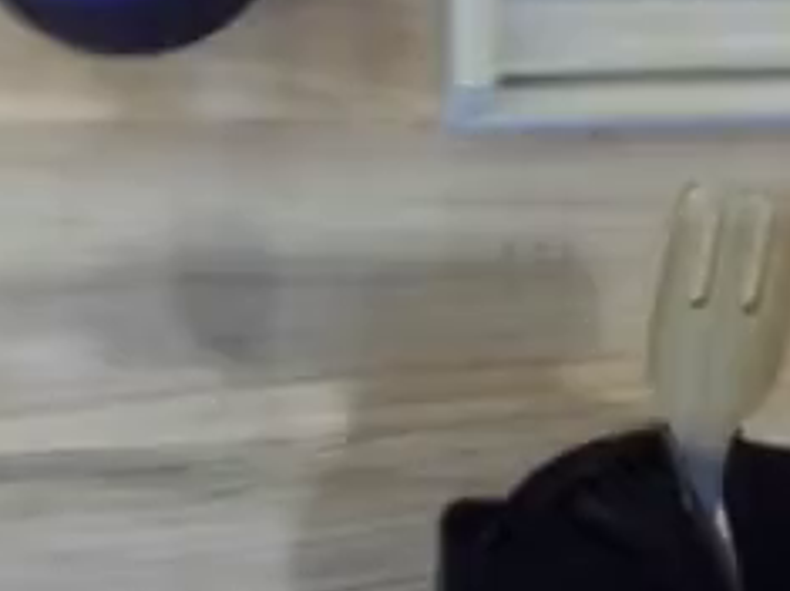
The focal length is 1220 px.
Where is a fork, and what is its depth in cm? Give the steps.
Position in the image: (727, 334)
Endpoints: (645, 358), (774, 382)
Span in the image = sqrt((774 - 645)**2 + (382 - 358)**2) = 131 px
Actual span ~ 2.0 cm
Depth = focal length * actual span / span in the image = 1220 * 2.0 / 131 = 18.6 cm
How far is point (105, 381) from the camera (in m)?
0.341
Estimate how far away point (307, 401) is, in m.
0.346
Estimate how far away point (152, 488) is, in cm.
34.0
